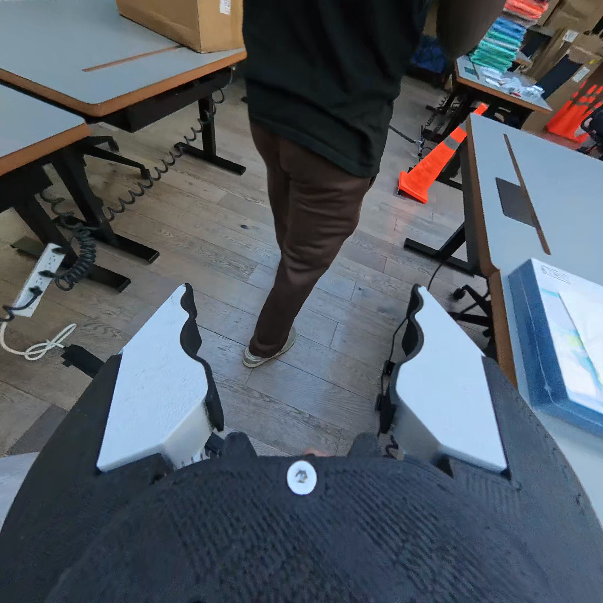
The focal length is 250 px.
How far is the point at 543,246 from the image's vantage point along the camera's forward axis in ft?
2.245

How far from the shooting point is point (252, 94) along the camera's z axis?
1.753 ft

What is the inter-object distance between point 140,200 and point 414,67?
231.40 inches

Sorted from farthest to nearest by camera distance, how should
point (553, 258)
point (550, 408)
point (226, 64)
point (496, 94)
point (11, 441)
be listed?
1. point (496, 94)
2. point (226, 64)
3. point (11, 441)
4. point (553, 258)
5. point (550, 408)

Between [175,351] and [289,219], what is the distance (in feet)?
2.164

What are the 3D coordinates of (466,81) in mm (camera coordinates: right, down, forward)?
(1293, -1720, 1978)

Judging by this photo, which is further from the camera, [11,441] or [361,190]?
[11,441]

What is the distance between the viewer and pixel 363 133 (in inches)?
20.34

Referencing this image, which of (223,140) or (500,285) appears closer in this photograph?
(500,285)

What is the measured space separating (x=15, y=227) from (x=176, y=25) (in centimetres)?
123.7

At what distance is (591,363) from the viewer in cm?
37.8

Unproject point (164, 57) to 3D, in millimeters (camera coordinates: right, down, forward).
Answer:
(-528, -941, 975)

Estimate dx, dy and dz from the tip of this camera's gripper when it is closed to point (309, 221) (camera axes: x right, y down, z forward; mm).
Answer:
(22, -192, 504)

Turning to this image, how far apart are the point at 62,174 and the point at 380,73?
1.272 metres

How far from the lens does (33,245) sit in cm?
121.6

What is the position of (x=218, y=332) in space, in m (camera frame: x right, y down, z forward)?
(-0.395, 0.148, 1.207)

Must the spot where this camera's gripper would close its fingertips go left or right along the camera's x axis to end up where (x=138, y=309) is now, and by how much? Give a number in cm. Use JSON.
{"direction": "left", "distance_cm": 76.7}

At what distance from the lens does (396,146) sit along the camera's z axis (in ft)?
9.412

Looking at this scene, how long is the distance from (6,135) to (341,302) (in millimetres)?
1323

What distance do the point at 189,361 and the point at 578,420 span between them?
0.534 m

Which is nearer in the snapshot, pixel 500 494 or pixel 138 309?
pixel 500 494

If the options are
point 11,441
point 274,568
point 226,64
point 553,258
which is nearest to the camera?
point 274,568

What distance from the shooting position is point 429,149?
9.957 feet

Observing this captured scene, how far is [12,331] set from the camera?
1.028 meters

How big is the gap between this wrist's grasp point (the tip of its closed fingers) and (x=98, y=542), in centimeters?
12.8

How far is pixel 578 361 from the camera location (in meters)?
0.374

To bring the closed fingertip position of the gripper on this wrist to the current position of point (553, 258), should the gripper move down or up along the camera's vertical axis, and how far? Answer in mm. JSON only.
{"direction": "up", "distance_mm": 97}
